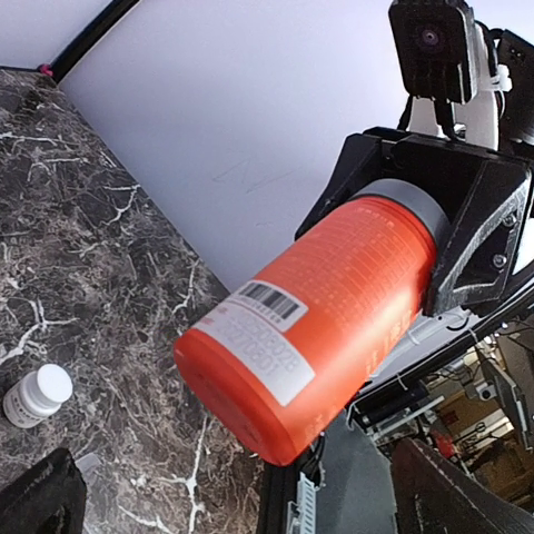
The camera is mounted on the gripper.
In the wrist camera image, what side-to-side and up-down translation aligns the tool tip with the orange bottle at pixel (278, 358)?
0.010m right / 0.027m up
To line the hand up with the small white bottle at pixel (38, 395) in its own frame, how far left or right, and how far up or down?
0.131m left / 0.081m down
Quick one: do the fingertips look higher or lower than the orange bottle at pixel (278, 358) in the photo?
lower
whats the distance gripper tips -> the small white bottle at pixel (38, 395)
0.187m
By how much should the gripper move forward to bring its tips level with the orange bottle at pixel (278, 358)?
0.015m
